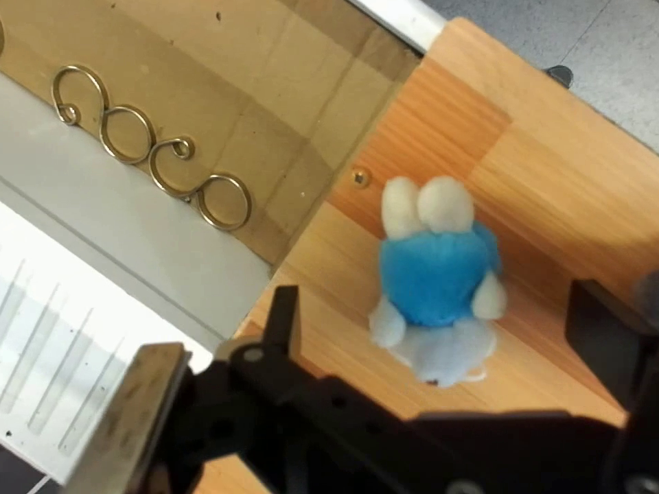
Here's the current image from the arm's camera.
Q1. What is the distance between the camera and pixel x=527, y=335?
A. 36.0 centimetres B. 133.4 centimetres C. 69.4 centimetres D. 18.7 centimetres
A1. D.

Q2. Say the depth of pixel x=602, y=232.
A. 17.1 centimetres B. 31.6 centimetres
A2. A.

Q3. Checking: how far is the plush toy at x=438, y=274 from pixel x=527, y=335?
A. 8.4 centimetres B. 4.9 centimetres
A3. B.

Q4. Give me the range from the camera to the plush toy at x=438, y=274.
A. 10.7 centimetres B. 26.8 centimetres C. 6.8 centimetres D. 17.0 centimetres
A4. D.

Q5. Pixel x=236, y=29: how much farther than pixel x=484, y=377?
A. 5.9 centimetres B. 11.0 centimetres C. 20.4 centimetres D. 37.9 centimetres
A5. B.

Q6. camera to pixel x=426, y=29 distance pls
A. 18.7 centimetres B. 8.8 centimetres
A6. A.

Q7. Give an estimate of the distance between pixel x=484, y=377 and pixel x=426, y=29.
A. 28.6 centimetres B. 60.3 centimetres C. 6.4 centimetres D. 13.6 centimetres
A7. D.

